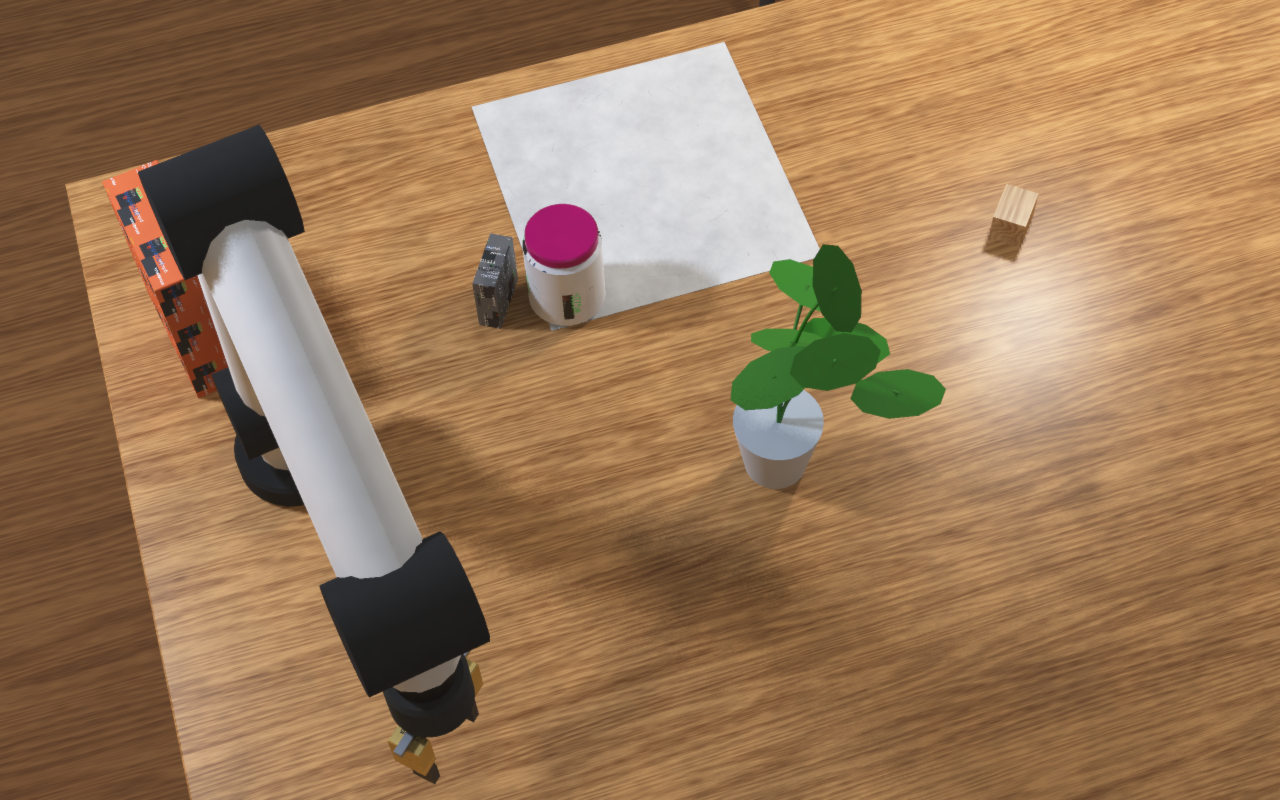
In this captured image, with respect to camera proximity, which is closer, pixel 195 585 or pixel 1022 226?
pixel 195 585

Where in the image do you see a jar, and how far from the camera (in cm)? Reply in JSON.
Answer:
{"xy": [564, 264], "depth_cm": 208.6}

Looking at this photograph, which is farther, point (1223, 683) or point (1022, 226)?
point (1022, 226)

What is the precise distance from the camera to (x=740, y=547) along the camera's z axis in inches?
79.96

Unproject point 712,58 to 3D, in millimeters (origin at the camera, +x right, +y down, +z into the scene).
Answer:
(90, -426, 2396)

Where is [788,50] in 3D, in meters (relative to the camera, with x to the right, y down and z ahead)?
(0.186, -0.437, 2.401)

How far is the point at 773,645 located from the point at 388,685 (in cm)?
55.8

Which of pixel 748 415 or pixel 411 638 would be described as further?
pixel 748 415

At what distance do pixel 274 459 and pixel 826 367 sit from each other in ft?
2.017

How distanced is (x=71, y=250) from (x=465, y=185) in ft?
4.107

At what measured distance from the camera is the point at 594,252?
2.106m

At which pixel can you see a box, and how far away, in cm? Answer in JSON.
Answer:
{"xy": [495, 281], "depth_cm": 212.2}

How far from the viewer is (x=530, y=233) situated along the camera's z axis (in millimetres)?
2102

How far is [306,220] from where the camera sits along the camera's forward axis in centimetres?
227.7

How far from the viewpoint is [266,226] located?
157.0 centimetres

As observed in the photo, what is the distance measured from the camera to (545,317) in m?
2.177

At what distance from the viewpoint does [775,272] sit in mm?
1986

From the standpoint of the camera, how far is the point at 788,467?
201.1 centimetres

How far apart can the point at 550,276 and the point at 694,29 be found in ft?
1.614
